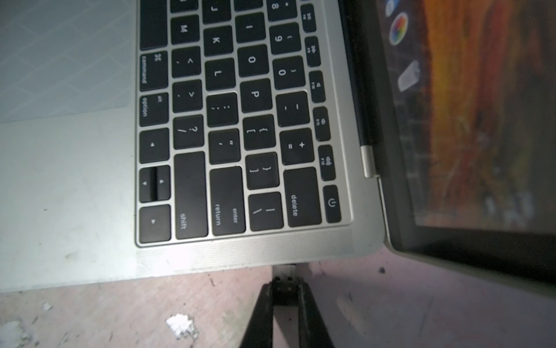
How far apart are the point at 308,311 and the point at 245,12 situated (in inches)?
5.39

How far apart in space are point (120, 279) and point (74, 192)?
5.0 cm

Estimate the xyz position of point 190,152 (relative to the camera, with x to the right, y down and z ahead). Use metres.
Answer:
(-0.047, -0.013, 0.101)

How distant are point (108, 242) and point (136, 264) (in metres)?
0.019

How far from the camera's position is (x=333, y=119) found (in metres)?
0.099

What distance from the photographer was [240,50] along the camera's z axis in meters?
0.103

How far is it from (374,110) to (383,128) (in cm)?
1.0

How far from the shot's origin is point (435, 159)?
0.068 meters

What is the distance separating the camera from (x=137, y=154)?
0.334ft

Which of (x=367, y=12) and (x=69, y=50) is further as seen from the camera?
(x=69, y=50)

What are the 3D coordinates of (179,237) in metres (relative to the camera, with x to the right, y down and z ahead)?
(-0.050, 0.027, 0.097)

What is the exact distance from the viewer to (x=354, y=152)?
98 mm

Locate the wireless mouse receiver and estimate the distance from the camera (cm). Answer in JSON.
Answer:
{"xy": [284, 293], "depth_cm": 9.6}

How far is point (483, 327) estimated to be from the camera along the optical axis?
0.311 feet

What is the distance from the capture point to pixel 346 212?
3.79 inches

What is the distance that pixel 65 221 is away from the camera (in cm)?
10.3
